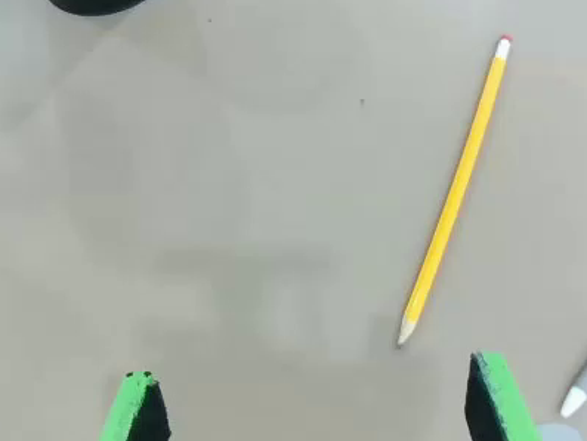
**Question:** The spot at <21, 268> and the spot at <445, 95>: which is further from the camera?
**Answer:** The spot at <445, 95>

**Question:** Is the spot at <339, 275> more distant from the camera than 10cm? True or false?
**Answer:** True

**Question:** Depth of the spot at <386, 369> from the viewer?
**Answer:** 24.6cm

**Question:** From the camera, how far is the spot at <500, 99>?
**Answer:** 27.4cm

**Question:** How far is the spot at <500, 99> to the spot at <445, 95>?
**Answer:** 3.3cm

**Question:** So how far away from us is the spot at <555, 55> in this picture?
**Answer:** 28.4cm

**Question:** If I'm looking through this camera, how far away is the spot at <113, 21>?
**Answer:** 25.6cm

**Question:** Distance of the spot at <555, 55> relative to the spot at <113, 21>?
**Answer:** 25.0cm

